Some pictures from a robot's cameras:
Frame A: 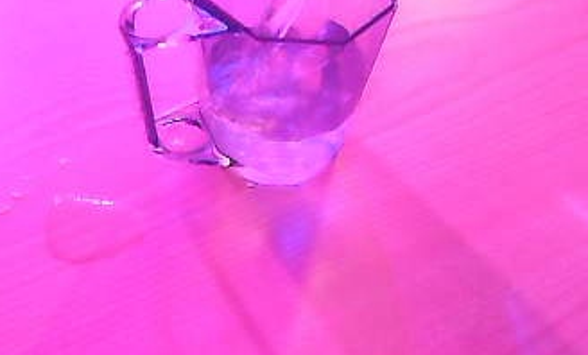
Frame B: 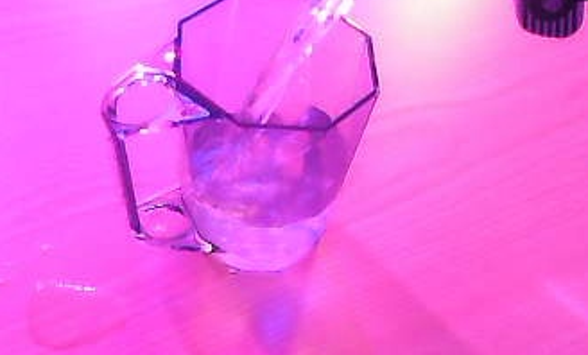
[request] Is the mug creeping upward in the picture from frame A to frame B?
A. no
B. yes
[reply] A.
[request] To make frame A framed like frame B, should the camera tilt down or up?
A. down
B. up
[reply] B.
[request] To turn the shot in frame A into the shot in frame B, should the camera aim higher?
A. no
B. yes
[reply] B.
